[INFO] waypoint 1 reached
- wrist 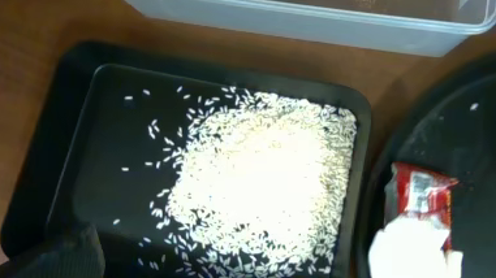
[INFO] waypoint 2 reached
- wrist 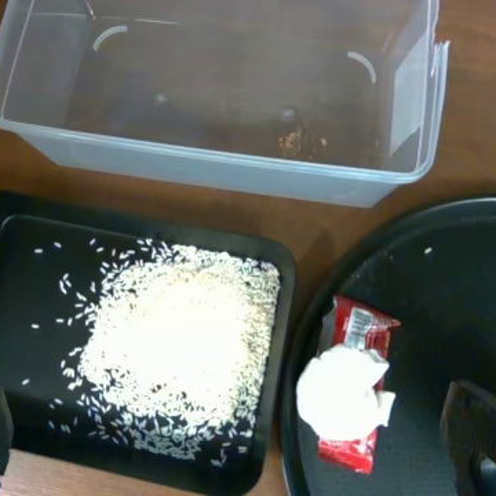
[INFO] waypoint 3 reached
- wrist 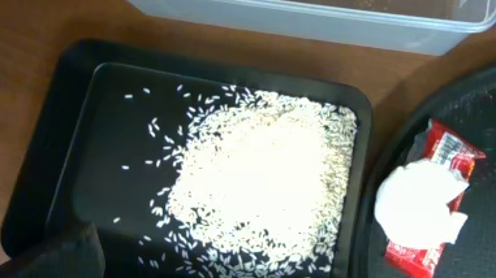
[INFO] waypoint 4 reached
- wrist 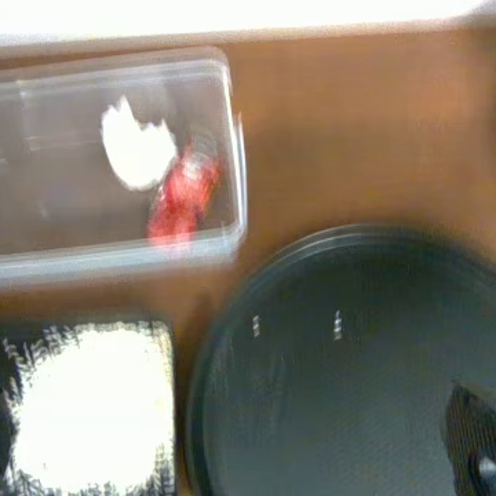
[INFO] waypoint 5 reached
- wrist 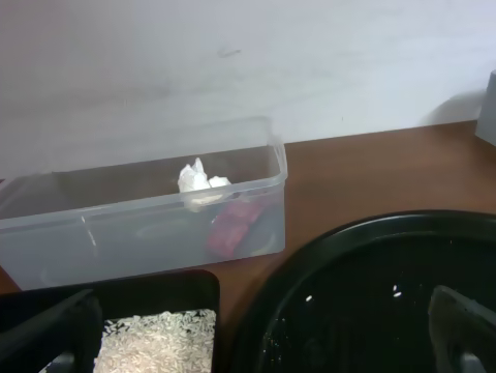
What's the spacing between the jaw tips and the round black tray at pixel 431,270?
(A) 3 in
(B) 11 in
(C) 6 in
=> B
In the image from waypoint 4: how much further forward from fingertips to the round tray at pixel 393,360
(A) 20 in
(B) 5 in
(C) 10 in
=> C
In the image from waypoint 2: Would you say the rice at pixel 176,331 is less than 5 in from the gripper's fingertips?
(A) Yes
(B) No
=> B
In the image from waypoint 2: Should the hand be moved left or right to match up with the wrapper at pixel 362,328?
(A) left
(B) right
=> B
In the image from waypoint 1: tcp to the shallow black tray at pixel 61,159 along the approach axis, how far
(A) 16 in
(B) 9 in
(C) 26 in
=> B
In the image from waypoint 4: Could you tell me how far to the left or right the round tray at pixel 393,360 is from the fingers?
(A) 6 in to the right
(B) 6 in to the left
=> A
